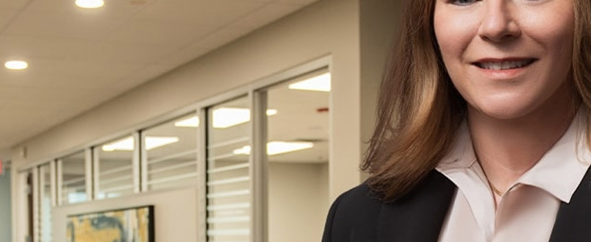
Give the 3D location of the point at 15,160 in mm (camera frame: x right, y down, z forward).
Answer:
(-3558, 506, 13066)

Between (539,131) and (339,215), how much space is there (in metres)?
0.20

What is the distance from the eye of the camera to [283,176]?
14.2m

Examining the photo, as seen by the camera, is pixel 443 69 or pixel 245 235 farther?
pixel 245 235

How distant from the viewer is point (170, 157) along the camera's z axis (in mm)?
7781

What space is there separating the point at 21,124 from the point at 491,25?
34.0ft

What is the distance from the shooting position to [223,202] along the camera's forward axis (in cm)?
674

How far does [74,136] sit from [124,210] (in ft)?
7.72

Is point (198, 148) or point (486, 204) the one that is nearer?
point (486, 204)

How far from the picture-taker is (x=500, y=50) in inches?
32.5

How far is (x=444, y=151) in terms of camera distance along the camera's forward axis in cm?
92

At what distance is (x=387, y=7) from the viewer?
200 inches

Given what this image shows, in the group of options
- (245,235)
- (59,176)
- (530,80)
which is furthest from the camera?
(59,176)

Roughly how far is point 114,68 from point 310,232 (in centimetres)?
741

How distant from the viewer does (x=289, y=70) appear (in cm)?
581

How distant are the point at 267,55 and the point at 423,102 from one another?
202 inches

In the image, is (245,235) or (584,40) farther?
(245,235)

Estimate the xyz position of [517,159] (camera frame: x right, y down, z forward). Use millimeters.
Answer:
(188, 33, 898)

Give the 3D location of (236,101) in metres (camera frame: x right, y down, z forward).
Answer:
(-0.38, -0.12, 6.65)

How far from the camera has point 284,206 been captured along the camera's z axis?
1424 cm

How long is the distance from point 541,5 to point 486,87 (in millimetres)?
77

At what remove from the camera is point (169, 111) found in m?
7.71

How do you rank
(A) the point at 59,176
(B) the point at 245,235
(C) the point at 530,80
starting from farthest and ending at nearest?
(A) the point at 59,176, (B) the point at 245,235, (C) the point at 530,80
